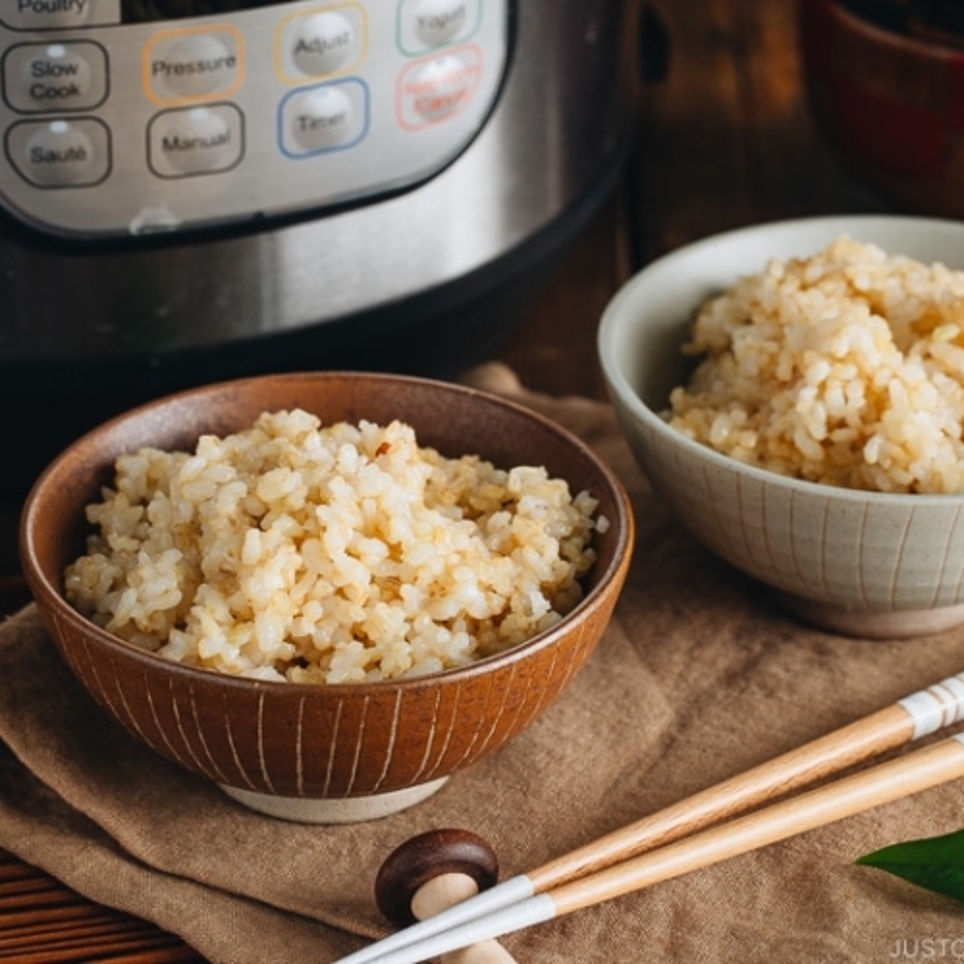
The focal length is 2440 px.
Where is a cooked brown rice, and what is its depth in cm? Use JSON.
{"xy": [328, 554], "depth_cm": 49.2}
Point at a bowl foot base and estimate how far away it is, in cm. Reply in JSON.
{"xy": [334, 804], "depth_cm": 51.0}
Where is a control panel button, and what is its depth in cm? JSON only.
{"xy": [193, 64], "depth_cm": 53.9}
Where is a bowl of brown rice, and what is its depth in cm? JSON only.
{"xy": [328, 581], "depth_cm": 49.2}
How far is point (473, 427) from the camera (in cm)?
56.9
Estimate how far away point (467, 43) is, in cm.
58.0
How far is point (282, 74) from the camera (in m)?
0.552
